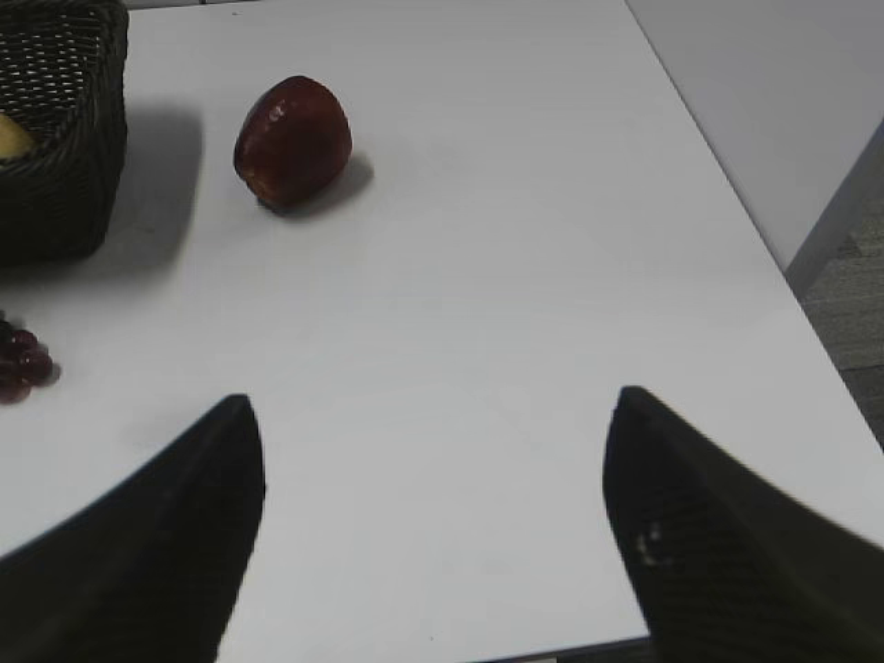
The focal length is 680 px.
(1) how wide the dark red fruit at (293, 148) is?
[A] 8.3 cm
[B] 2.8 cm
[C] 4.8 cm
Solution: A
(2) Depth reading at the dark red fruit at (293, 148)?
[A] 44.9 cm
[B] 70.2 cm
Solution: A
